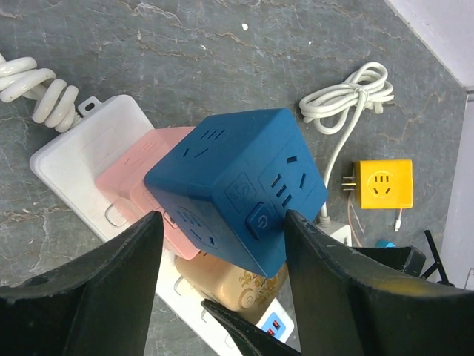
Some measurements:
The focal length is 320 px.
Query: Swiping the pink cube at (x=121, y=179) toward the gripper: left or right, from the camera's view?
A: right
B: left
Result: A
Query: From the camera's view, is it untrue that the power strip at (x=78, y=156) is not to the left of the blue cube plug at (x=237, y=174)?
A: yes
B: no
Result: A
Query: Listing the blue cube plug at (x=237, y=174) and the pink cube at (x=121, y=179) by position from left to right, someone accidentally reversed the order. Which ended up first, the pink cube at (x=121, y=179) or the blue cube plug at (x=237, y=174)?
A: the pink cube
B: the blue cube plug
Result: B
Query: If a grayscale depth render shows close things white and distant things black, which would be whiter, the blue cube plug at (x=237, y=174) or the power strip at (x=78, y=156)?
A: the power strip
B: the blue cube plug
Result: B
